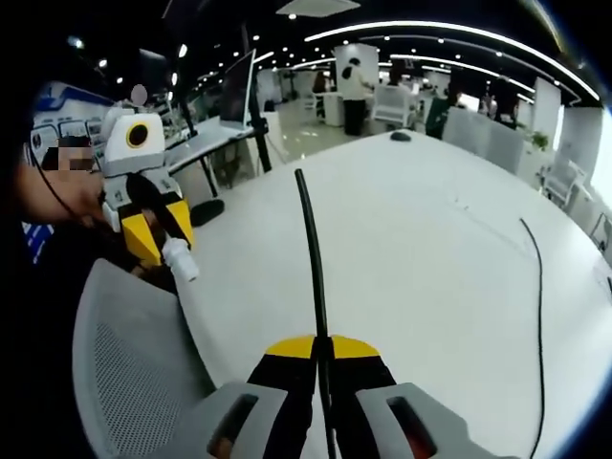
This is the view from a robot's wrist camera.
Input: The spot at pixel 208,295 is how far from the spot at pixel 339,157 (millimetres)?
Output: 565 mm
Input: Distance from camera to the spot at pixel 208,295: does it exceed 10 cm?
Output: yes
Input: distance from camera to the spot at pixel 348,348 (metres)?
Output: 0.084 m
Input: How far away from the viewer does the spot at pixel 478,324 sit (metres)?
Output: 0.204 m
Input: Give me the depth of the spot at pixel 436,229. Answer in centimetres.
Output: 35.4 cm
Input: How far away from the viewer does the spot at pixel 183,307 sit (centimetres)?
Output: 26.9 cm
